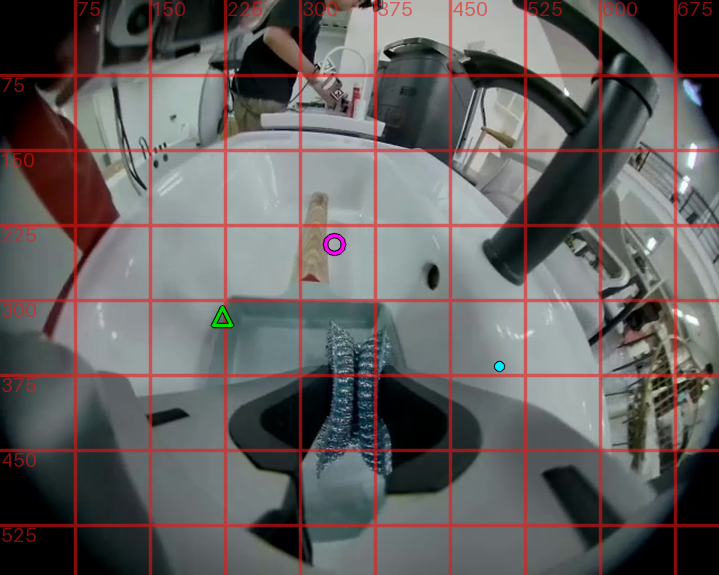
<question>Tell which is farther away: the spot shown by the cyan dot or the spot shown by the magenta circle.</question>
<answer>The spot shown by the magenta circle.</answer>
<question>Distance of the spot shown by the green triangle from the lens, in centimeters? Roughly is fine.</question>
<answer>14 cm.</answer>
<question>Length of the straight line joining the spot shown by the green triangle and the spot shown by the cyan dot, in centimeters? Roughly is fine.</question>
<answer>22 cm.</answer>
